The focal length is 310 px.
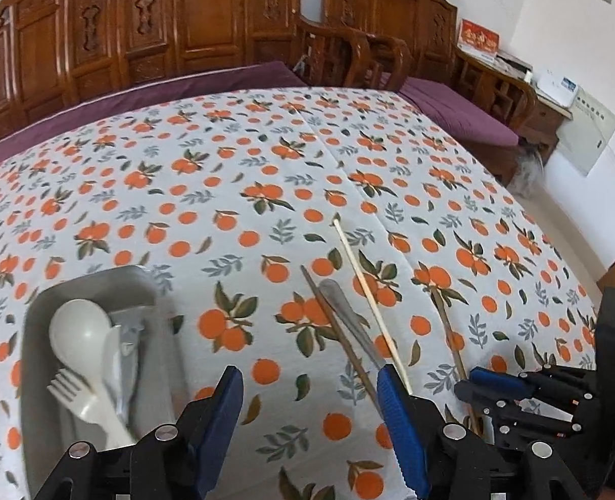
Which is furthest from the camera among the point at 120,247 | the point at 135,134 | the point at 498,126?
the point at 498,126

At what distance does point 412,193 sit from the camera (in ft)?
1.304

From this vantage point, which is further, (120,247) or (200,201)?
(200,201)

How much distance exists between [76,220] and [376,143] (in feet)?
1.468

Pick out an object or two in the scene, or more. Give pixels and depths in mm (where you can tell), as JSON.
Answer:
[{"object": "spoon", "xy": [77, 329], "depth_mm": 193}, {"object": "tray", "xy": [33, 354]}, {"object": "plastic fork", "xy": [80, 400], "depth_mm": 165}]

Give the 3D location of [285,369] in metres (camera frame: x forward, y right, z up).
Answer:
(0.223, -0.017, -0.090)

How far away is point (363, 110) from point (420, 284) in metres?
0.423

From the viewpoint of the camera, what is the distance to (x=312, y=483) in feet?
0.549

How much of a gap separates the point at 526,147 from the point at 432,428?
1820 millimetres

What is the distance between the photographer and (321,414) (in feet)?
0.664

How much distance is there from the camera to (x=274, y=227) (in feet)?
1.058

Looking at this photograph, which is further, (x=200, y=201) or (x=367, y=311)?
(x=200, y=201)

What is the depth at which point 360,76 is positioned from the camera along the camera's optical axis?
71.6cm

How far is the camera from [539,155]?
1.338 metres

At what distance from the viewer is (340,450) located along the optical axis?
0.607 feet

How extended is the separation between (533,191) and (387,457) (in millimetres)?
1875

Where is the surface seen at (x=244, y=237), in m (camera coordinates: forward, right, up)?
(0.309, -0.063, 0.013)

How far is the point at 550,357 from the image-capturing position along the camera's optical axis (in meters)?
0.251
